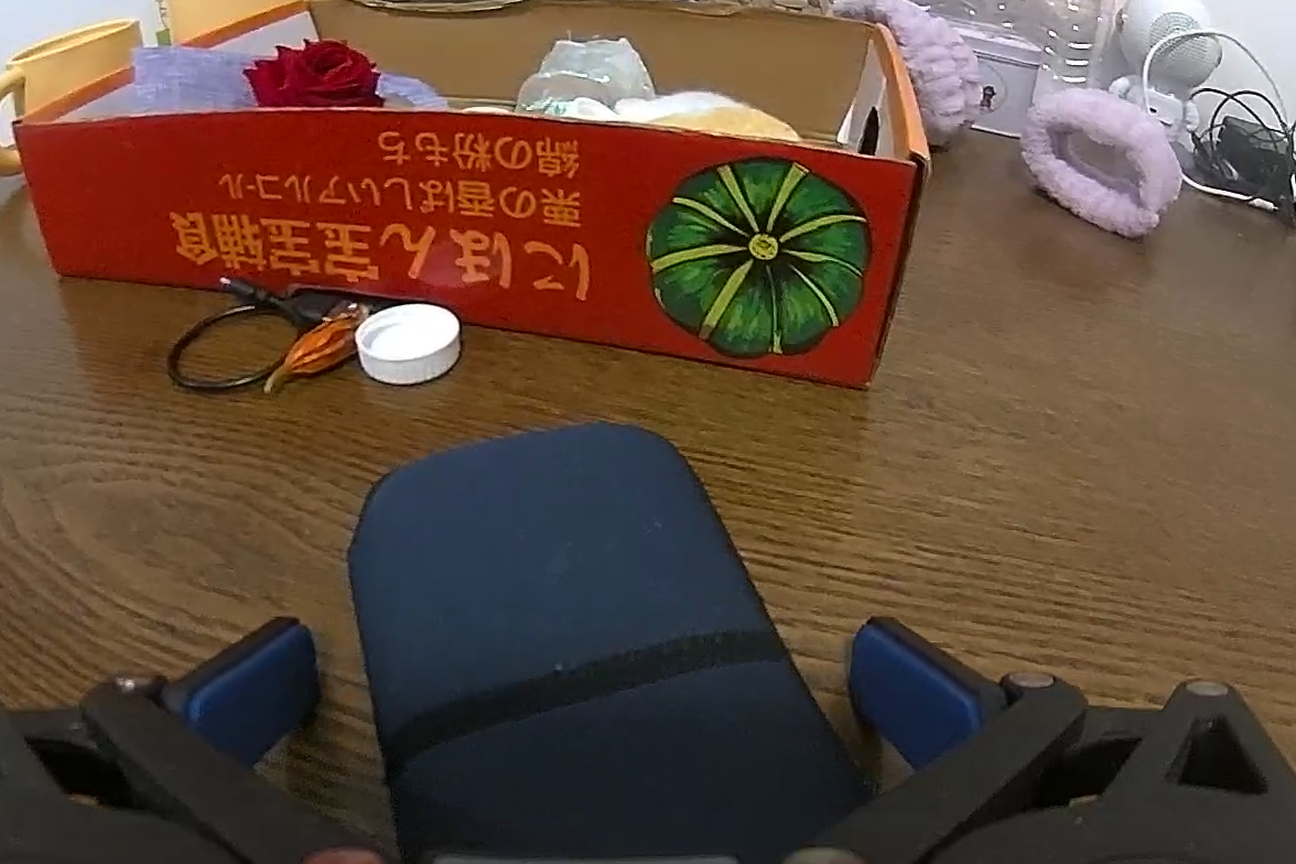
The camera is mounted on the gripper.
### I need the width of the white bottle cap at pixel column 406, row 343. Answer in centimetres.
Best guess: 3.1cm.

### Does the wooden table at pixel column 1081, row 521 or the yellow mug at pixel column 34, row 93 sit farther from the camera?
The yellow mug sits farther back.

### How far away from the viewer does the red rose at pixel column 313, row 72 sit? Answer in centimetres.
The red rose at pixel column 313, row 72 sits about 29.0cm away.

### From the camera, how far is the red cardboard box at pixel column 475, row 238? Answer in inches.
I'd estimate 9.2in.

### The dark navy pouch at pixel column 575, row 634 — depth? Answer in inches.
About 4.8in from the camera.

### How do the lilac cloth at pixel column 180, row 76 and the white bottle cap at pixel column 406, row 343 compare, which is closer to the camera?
The white bottle cap is nearer.

